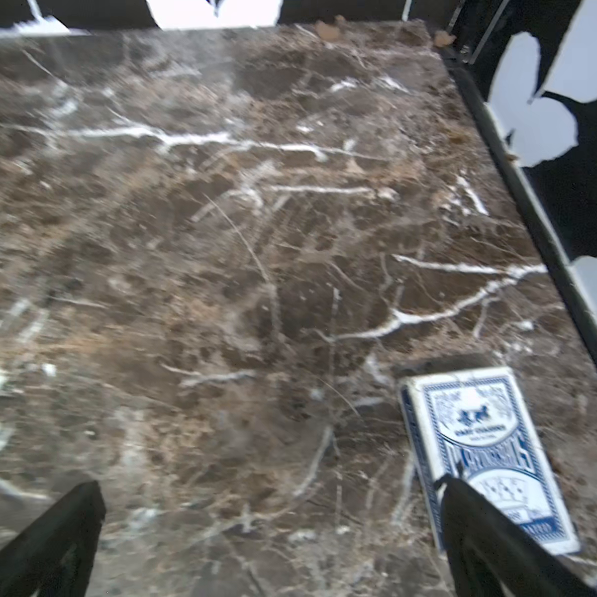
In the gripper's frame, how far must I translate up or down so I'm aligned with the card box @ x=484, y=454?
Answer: 65 mm down
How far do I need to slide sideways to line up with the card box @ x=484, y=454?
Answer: 122 mm to the right
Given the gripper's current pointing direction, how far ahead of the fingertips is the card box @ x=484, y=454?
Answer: ~72 mm
